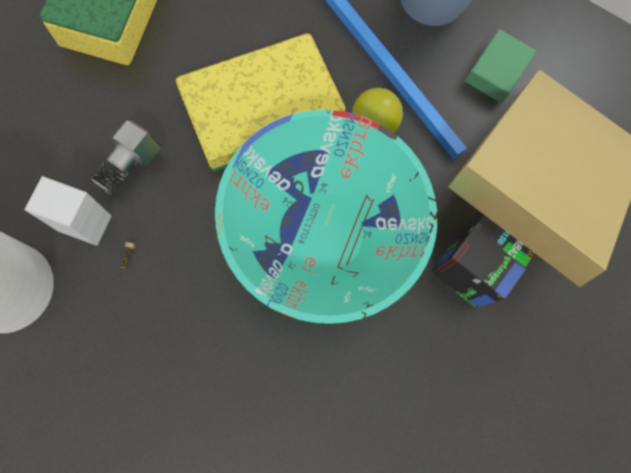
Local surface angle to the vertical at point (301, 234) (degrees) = 90 deg
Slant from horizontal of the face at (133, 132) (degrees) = 1 deg
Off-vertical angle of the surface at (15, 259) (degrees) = 0 deg
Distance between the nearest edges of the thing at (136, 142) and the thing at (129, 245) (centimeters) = 3.7 centimeters
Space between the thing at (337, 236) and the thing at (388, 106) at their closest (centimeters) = 2.7 centimeters
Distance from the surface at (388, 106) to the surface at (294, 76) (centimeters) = 7.9 centimeters
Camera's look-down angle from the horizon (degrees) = 75 deg
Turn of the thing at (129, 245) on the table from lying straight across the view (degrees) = 78 deg
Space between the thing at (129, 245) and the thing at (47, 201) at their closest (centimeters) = 2.0 centimeters
